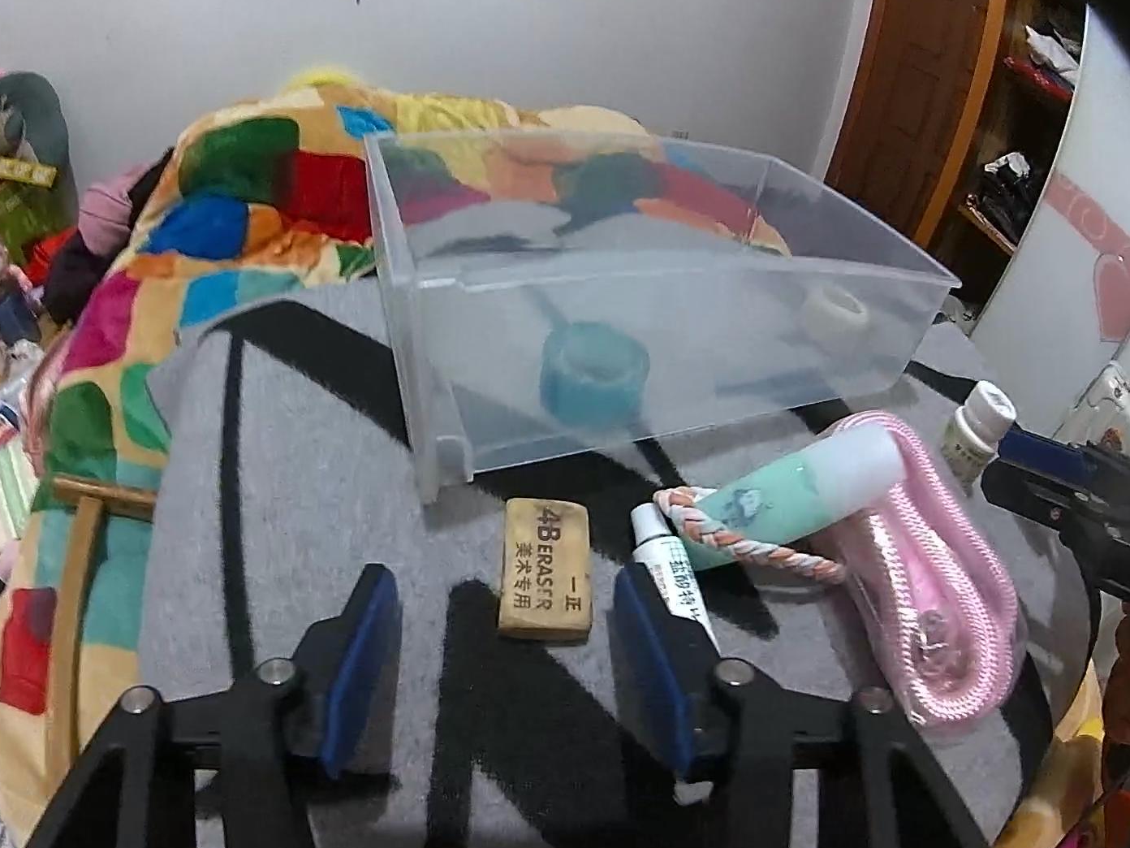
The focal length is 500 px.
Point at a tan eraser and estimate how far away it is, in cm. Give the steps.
Pixel: (546, 571)
Edges: (502, 568), (591, 574)
Apparent span = √((591 - 502)² + (574 - 568)²) = 89 px
Actual span ≈ 2.4 cm
Depth = focal length · actual span / apparent span = 500 · 2.4 / 89 = 13.5 cm
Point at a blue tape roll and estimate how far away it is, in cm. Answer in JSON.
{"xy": [593, 376], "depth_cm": 13.9}
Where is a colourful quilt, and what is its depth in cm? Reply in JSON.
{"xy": [200, 193], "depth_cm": 45.5}
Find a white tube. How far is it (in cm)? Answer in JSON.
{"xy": [670, 567], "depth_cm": 12.5}
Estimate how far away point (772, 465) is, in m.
0.130
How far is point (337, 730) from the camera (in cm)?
6.6
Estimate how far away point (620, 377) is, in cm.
14.2
